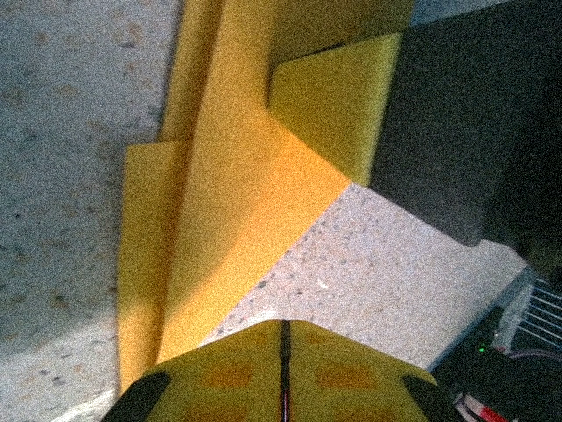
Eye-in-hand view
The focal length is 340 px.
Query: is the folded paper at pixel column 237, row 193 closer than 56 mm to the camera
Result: no
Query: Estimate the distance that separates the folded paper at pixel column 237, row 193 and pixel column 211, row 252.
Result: 20 mm
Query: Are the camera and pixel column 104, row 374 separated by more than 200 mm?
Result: no
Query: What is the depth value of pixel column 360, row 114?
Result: 79 mm
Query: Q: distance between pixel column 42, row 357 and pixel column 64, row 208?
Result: 40 mm
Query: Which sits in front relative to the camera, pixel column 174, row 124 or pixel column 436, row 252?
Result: pixel column 174, row 124
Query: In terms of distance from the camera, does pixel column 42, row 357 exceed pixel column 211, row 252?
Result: no
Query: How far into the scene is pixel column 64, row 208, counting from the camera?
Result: 78 mm
